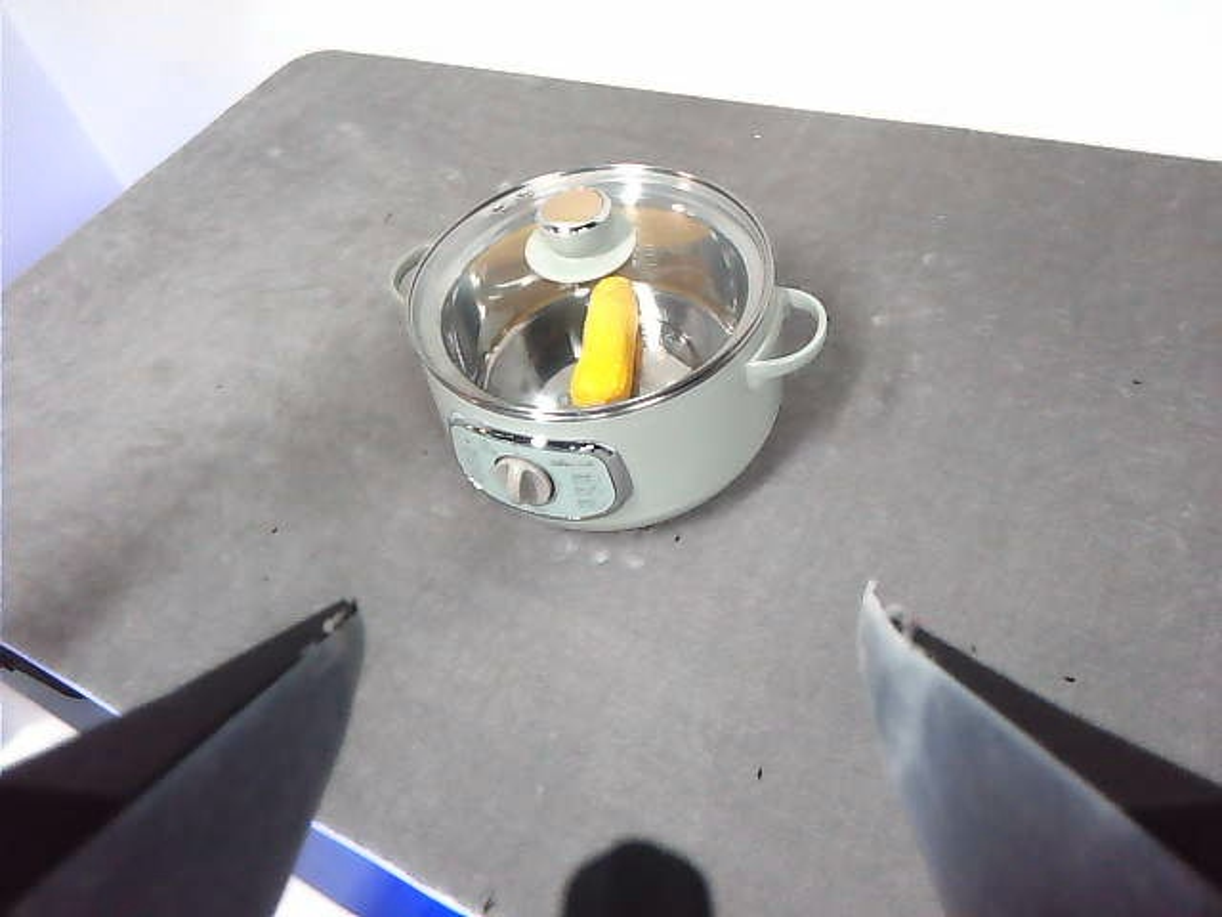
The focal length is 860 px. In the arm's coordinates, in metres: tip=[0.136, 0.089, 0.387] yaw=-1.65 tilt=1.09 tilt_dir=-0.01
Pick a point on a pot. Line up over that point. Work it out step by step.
Pot: at (661, 459)
Going straight down, the gripper lands: below the image
Gap right in the image ≈ -0.009 m
Gap up in the image ≈ 0.270 m
Image right, in the arm's axes = (cos(yaw), sin(yaw)) = (cos(-1.65), sin(-1.65)) = (-0.079, -0.997)
Image up, in the arm's axes = (-sin(yaw), cos(yaw)) = (0.997, -0.079)
Move = gap right × image right + gap up × image up = -0.009 × (-0.079, -0.997) + 0.270 × (0.997, -0.079) = (0.270, -0.012) m
Goal = tip + move = (0.136, 0.089) + (0.270, -0.012) = (0.406, 0.077) m
Length of the move = √(0.270² + (-0.012)²) = 0.270 m
Lined up before moving (within 0.02 m)? 0.270 ≥ 0.02, so no
